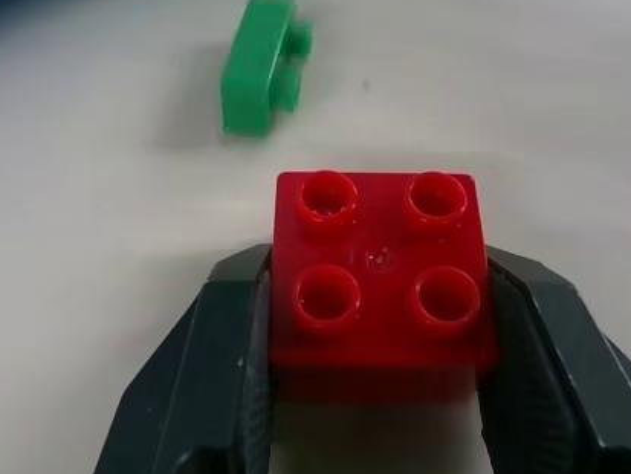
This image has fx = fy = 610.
The real-world distance between the red block at column 378, row 268 and the spot at pixel column 320, row 230 is approximately 1 centimeter.
The camera's distance to the red block at column 378, row 268 comes out to 9 centimeters.
As the crow flies, the spot at pixel column 491, row 256 to the spot at pixel column 174, row 193 is 6 centimeters.
The camera sees the spot at pixel column 303, row 464 at a depth of 8 centimeters.
